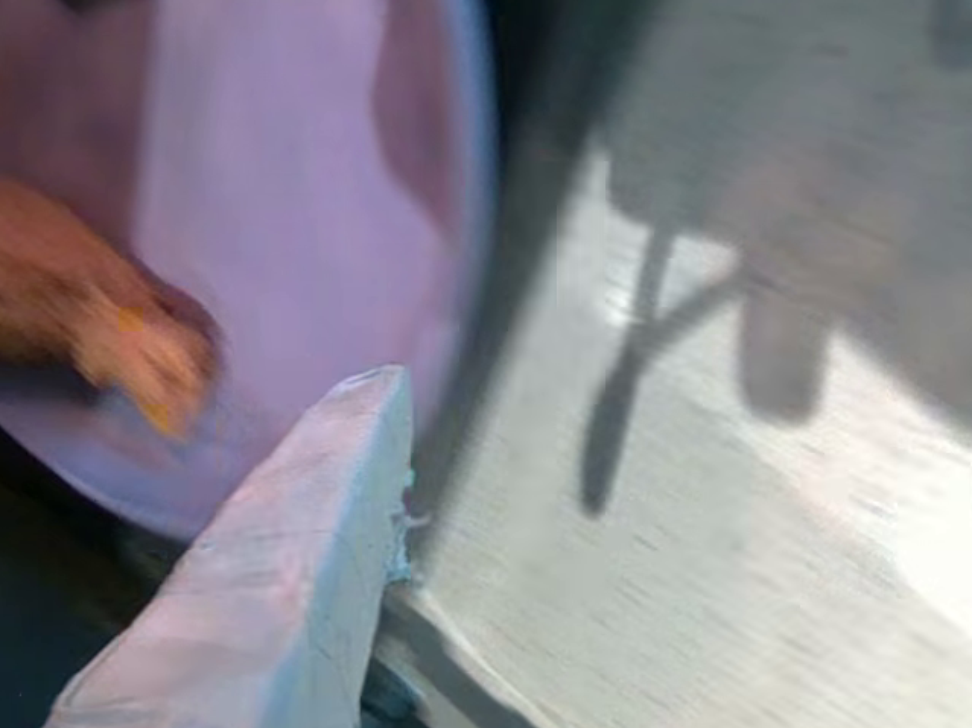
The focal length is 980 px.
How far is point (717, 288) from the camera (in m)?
0.240
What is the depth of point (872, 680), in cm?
26.2
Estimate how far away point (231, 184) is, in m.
0.210
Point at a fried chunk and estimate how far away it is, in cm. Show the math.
Pixel: (11, 283)
Edges: (12, 362), (98, 233)
Apparent size = sqrt((98 - 12)**2 + (362 - 233)**2) = 155 px
Real size ~ 3.7 cm
Depth = focal length * real size / apparent size = 980 * 3.7 / 155 = 23.4 cm
